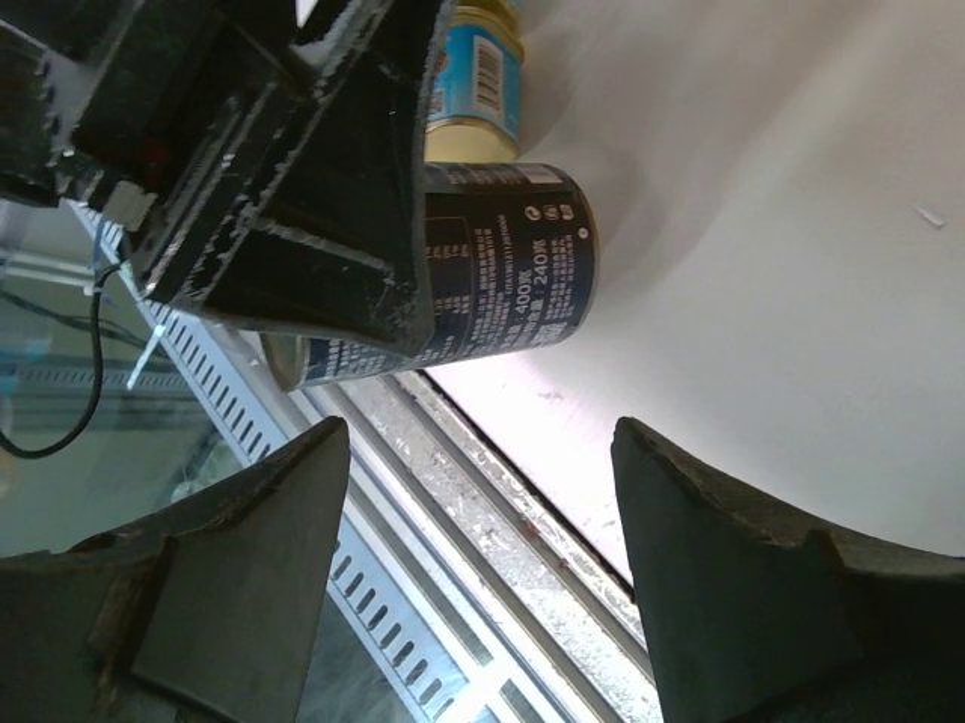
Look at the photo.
The forward distance from the fingertips along the gripper's pointing direction to the steel can seen at (x=510, y=232) is 7 cm.
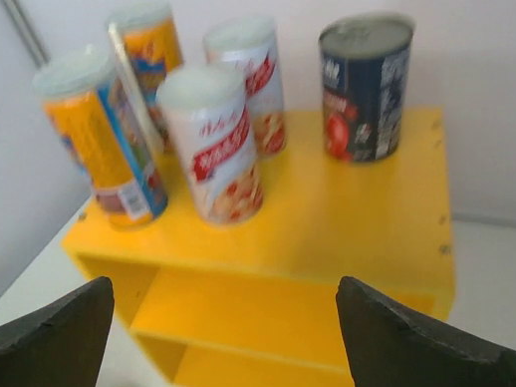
The forward distance from the fingertips along the gripper's pointing direction to the steel can seen at (x=364, y=49) is 22 cm.
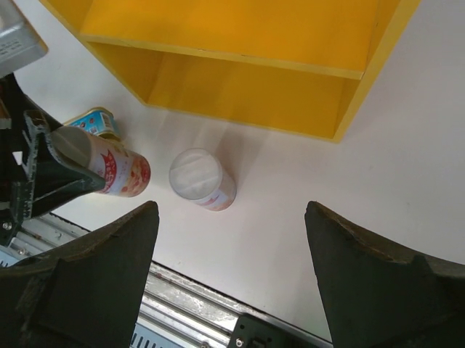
The forward distance from the fingertips along the gripper's pointing direction to the white-lidded tube seen at (x=199, y=179) is 13 cm.
